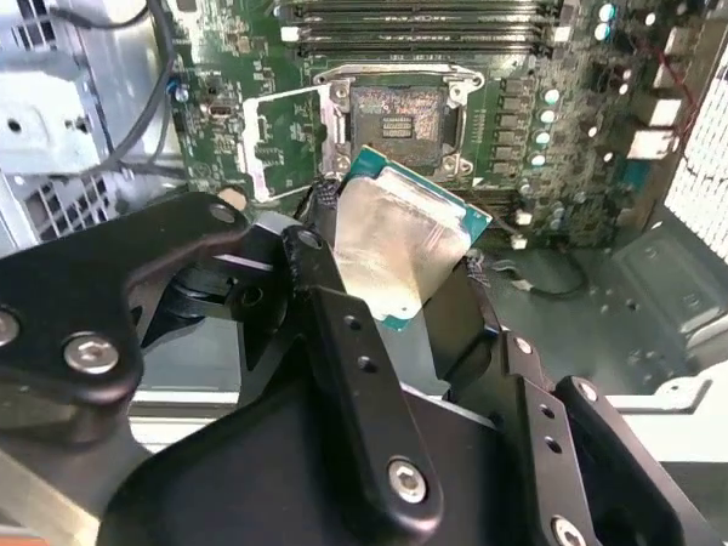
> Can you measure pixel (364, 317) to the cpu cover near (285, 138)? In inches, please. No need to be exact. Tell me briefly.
Estimated: 10 in.
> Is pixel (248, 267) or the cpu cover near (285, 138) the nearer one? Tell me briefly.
Pixel (248, 267).
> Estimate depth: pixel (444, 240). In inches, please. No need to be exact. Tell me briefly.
6 in.
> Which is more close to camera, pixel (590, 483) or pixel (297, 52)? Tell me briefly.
Pixel (590, 483).
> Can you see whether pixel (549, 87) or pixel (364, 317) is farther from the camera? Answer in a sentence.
That's pixel (549, 87).
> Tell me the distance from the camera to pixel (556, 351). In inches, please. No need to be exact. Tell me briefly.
11 in, roughly.
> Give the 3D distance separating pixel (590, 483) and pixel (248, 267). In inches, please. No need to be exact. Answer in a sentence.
I get 3 in.
